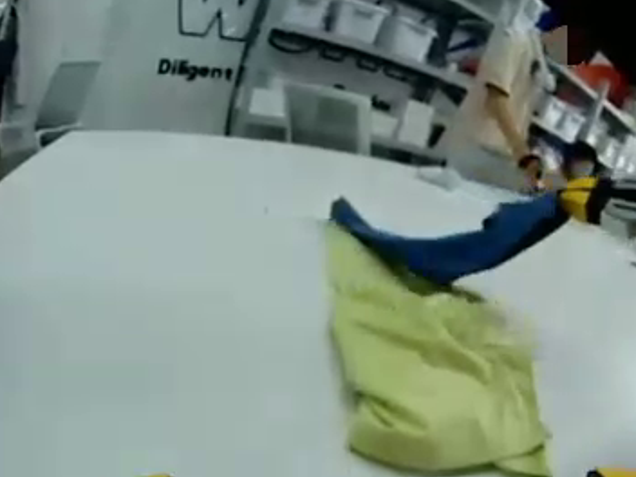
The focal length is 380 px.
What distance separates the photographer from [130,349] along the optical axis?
0.250m

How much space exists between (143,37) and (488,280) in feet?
8.517

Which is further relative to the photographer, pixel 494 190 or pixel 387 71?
pixel 387 71

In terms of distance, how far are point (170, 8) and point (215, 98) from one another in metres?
0.768

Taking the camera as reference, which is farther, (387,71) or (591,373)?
(387,71)

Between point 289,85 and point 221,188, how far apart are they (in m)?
0.942

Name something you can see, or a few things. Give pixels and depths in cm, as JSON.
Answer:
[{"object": "white table", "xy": [91, 324], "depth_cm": 26.3}, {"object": "yellow-green cloth", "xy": [438, 376], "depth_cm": 25.5}]

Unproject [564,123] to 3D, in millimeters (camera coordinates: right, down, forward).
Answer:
(2170, -1162, 2895)

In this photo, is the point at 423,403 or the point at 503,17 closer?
the point at 423,403

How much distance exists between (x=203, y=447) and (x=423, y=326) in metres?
0.193

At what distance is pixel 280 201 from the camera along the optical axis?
61.7cm

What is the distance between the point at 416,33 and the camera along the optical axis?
2.124 metres

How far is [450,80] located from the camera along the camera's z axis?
92.00 inches

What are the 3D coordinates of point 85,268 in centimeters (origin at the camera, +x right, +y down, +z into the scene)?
(-23.2, 1.8, 33.1)

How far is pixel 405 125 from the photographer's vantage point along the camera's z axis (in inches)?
97.13

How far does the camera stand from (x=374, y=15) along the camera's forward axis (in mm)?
1980

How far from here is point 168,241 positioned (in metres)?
0.416

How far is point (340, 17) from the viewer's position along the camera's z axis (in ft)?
6.448
